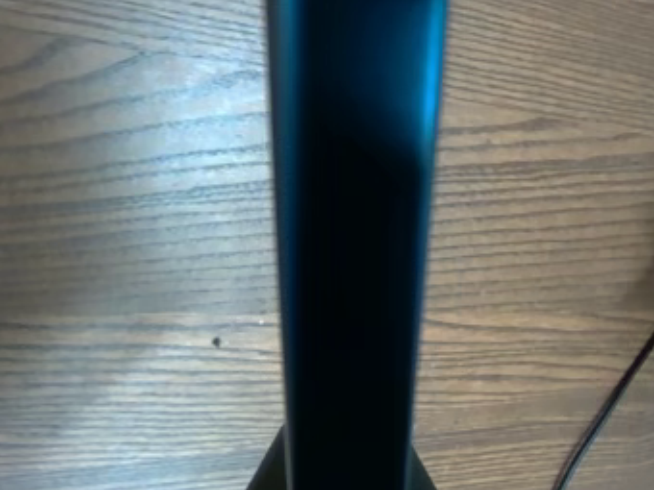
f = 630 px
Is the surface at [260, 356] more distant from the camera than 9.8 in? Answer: Yes.
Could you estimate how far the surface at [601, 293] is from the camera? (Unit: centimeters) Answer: Approximately 40.4 cm.
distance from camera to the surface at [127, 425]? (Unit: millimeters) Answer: Estimated at 299 mm.
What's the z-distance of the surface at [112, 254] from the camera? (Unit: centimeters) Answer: Roughly 28.6 cm.
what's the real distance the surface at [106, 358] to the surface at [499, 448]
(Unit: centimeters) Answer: Approximately 24.3 cm.
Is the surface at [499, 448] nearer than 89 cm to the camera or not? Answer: Yes.
